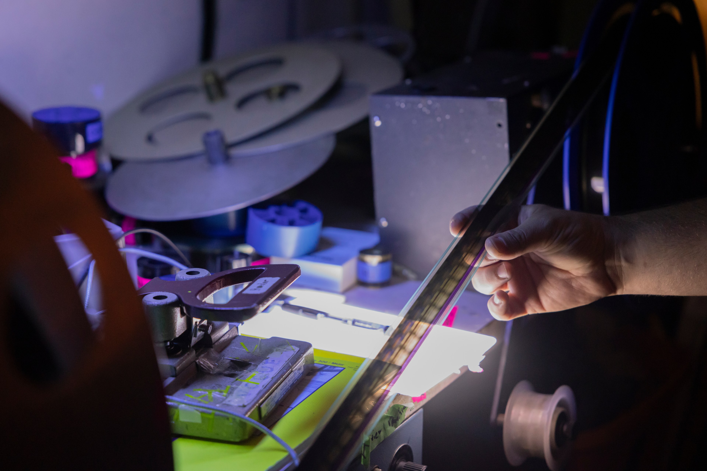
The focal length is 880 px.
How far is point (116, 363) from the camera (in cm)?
55.5
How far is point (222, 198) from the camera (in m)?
0.966
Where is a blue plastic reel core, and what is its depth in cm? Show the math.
Pixel: (284, 229)
Edges: (245, 234), (321, 225)
Apparent size = sqrt((321 - 245)**2 + (234 - 225)**2) = 77 px
Real size ~ 8.3 cm
Depth = focal length * real size / apparent size = 880 * 8.3 / 77 = 94.9 cm
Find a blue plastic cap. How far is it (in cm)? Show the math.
Pixel: (66, 114)
Edges: (32, 115), (100, 114)
Apparent size = sqrt((100 - 32)**2 + (115 - 114)**2) = 68 px
Real size ~ 7.7 cm
Depth = focal length * real size / apparent size = 880 * 7.7 / 68 = 99.6 cm
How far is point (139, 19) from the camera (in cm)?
120.4
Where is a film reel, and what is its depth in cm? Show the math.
Pixel: (221, 102)
Edges: (104, 142), (339, 62)
Apparent size = sqrt((339 - 104)**2 + (142 - 62)**2) = 248 px
Real size ~ 32.3 cm
Depth = focal length * real size / apparent size = 880 * 32.3 / 248 = 114.6 cm
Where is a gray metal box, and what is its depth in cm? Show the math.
Pixel: (450, 144)
Edges: (380, 235), (518, 55)
Apparent size = sqrt((518 - 380)**2 + (235 - 55)**2) = 227 px
Real size ~ 25.0 cm
Depth = focal length * real size / apparent size = 880 * 25.0 / 227 = 96.9 cm
